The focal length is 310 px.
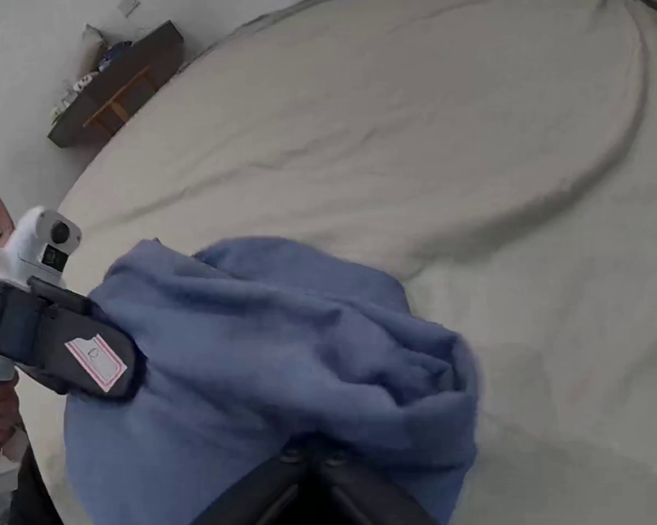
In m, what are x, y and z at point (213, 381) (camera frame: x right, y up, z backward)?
(-0.044, -0.045, -0.108)

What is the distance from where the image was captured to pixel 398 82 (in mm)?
294

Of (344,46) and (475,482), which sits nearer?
(475,482)

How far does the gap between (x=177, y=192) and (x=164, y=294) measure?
240 millimetres

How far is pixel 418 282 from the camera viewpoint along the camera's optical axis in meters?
0.159

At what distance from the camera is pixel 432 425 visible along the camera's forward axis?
8.5 cm

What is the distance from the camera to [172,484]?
0.317 ft

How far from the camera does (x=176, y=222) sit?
29.6 cm

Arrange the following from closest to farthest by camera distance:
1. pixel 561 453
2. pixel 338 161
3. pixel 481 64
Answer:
1. pixel 561 453
2. pixel 338 161
3. pixel 481 64

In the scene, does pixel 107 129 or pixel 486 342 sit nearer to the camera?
pixel 486 342

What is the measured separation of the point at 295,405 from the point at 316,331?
0.101 feet

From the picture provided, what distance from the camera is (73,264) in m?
0.388

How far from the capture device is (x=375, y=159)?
231mm

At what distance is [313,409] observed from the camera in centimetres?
9.2

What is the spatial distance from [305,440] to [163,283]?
0.099m

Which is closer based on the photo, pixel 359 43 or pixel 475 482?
pixel 475 482

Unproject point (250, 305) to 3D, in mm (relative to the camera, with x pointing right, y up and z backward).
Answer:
(-32, -17, -123)

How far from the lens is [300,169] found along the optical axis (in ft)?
0.847

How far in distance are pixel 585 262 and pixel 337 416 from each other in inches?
5.85

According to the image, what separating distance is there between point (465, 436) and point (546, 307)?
3.09 inches

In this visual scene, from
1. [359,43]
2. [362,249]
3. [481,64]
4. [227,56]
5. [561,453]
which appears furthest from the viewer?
[227,56]

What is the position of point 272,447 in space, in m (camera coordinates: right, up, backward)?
(-0.021, -0.069, -0.101)

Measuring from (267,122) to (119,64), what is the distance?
1.353 meters
